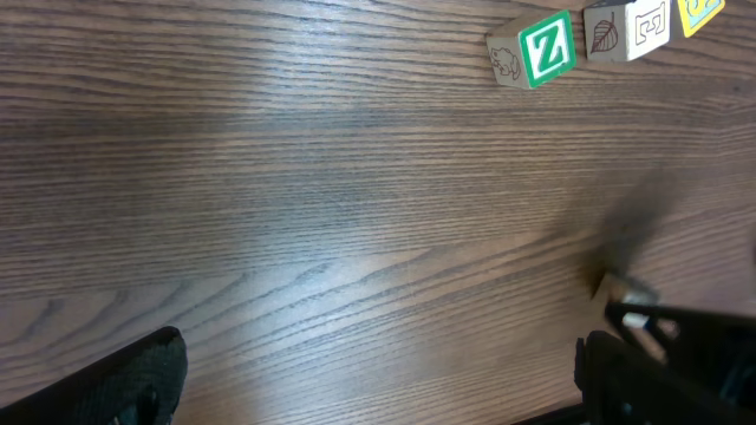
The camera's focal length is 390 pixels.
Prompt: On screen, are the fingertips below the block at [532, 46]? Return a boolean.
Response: True.

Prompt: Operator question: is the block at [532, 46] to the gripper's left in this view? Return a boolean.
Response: False

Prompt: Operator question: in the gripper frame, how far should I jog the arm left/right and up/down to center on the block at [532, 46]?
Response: 0.077 m to the right; 0.063 m up.

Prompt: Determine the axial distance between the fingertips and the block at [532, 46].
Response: 0.137 m.

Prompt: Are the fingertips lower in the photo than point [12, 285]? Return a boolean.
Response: True.

